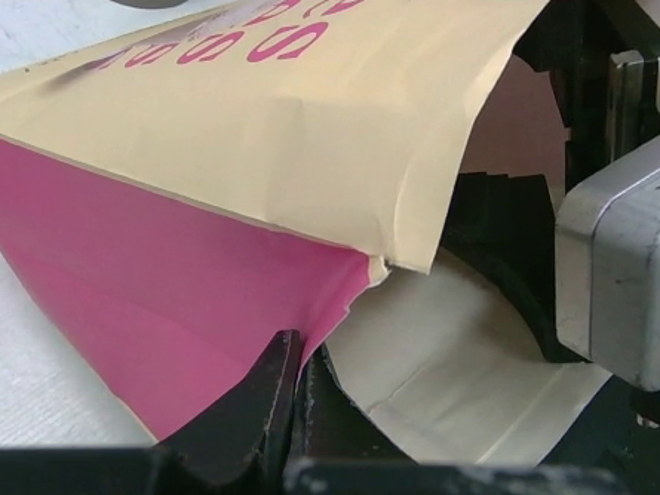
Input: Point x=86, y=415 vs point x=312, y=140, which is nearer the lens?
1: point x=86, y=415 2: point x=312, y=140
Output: 2
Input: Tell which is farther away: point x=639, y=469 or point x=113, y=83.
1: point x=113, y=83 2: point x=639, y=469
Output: 2
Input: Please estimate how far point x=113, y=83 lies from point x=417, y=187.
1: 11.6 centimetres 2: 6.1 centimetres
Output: 1
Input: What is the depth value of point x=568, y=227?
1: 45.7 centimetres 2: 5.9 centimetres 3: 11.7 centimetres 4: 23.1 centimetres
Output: 3
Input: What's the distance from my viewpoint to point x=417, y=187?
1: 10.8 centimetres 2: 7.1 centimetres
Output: 1
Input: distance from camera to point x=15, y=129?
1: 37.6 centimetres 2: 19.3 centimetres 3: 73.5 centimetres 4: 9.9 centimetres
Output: 2
